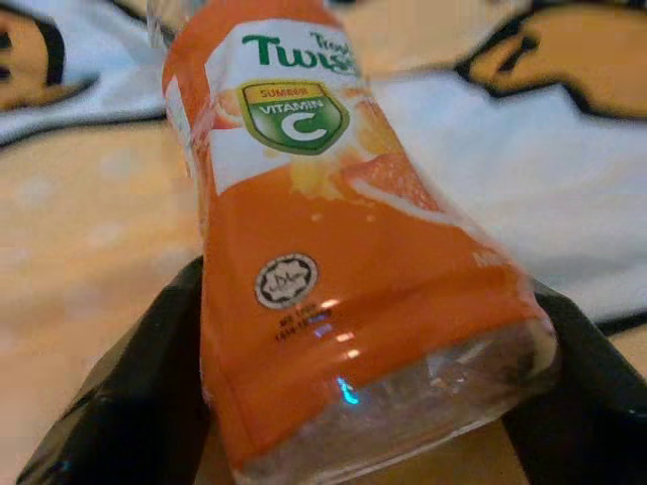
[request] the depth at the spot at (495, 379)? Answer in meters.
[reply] 0.06 meters, roughly.
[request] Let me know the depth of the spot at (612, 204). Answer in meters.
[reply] Depth: 0.10 meters.
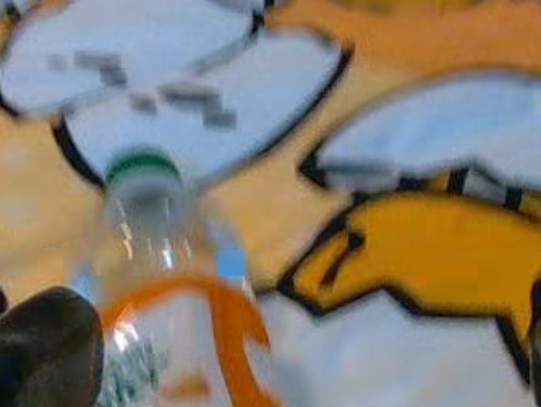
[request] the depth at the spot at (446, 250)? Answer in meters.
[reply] 0.22 meters, roughly.
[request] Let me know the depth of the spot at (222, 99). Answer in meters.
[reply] Depth: 0.30 meters.
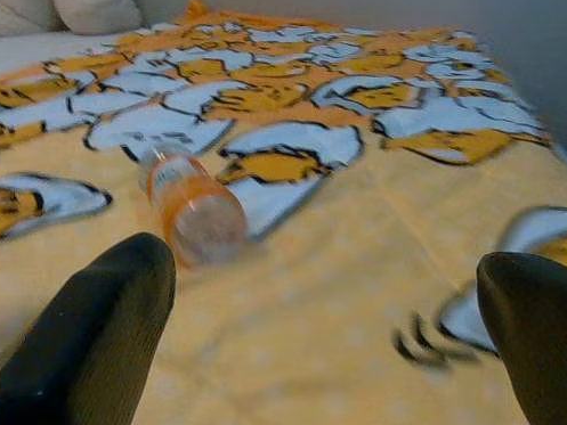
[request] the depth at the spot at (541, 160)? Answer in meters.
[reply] 0.45 meters, roughly.
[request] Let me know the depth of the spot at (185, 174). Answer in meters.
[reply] Depth: 0.34 meters.
